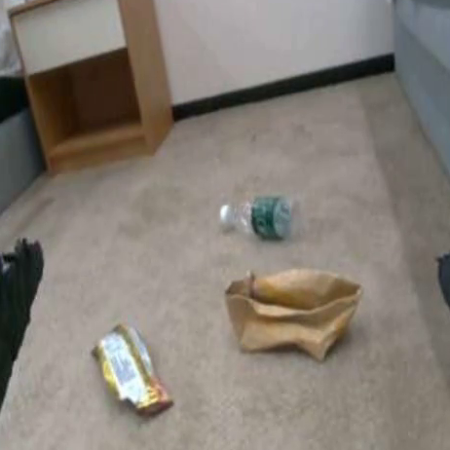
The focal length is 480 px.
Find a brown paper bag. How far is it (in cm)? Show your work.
Location: (303, 310)
Edges: (226, 303), (350, 319)
Span in pixels = √((350 - 226)² + (319 - 303)²) = 125 px
True span ≈ 17.0 cm
Distance from the camera = focal length · true span / span in pixels = 480 · 17.0 / 125 = 65.3 cm
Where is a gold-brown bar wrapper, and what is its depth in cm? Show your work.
Location: (121, 354)
Edges: (107, 384), (151, 362)
Span in pixels = √((151 - 107)² + (384 - 362)²) = 49 px
True span ≈ 6.7 cm
Distance from the camera = focal length · true span / span in pixels = 480 · 6.7 / 49 = 65.6 cm
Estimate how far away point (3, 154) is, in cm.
156.0
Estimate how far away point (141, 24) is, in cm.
163.2
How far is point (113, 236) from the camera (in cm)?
115.6
